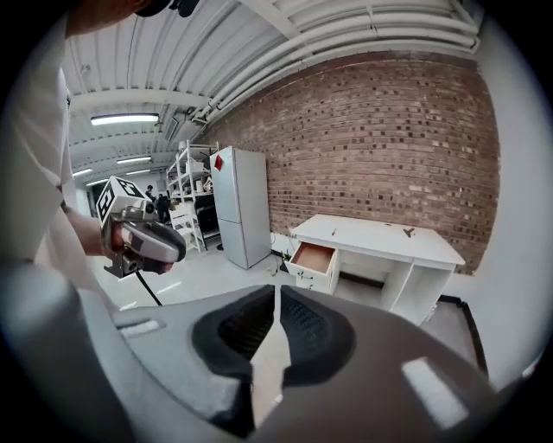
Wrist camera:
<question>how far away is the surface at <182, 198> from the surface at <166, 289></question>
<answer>217 centimeters</answer>
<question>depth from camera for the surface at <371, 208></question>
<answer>111 centimeters</answer>
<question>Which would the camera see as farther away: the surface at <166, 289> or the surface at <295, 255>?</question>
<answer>the surface at <166, 289></answer>
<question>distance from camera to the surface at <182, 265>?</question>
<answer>178 centimeters</answer>
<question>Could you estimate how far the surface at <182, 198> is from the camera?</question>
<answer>270 centimeters</answer>
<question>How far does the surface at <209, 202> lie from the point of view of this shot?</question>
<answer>230 centimeters</answer>
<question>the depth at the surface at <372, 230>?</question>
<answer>89 centimeters</answer>
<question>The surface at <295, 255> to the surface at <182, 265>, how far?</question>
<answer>187 centimeters</answer>
